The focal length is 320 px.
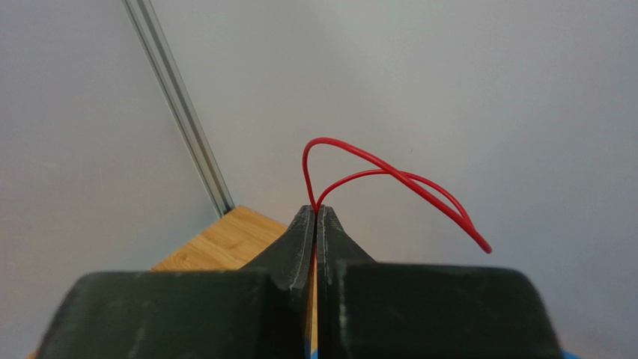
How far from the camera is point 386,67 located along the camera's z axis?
287 millimetres

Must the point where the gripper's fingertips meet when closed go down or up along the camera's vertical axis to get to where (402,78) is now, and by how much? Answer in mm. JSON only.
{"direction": "up", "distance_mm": 105}

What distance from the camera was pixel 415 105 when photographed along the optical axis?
0.29 m

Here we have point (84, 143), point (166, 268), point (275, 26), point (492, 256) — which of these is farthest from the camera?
point (166, 268)

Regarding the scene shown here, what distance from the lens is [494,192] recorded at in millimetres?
280

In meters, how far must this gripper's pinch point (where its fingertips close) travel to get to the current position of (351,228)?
0.31

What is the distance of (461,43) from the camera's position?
0.777ft

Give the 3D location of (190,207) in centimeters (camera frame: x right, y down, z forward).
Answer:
(-25.3, 6.2, 65.3)

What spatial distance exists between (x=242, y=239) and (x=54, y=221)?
0.945ft

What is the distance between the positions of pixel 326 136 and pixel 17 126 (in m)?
0.43

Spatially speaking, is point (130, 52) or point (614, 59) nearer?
point (614, 59)

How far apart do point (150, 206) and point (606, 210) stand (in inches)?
24.84

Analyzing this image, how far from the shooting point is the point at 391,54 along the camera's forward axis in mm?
279

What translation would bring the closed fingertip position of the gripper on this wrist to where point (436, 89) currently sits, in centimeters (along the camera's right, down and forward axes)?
(10.2, -9.1, 11.8)

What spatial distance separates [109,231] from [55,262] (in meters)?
0.09

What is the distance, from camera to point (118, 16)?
0.50 metres

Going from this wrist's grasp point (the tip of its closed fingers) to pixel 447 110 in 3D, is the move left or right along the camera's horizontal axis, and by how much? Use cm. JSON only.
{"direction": "right", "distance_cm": 11.2}

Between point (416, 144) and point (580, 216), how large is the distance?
0.452ft

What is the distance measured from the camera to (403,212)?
366 mm

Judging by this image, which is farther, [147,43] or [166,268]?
[166,268]

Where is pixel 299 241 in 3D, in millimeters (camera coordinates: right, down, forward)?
(-5, 20, 99)

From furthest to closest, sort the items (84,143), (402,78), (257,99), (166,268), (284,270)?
(166,268)
(84,143)
(257,99)
(402,78)
(284,270)

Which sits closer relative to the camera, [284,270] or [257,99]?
[284,270]

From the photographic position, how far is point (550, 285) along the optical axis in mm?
289

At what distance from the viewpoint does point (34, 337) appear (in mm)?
492

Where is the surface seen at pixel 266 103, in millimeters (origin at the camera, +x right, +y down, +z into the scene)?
(-64, -98, 431)
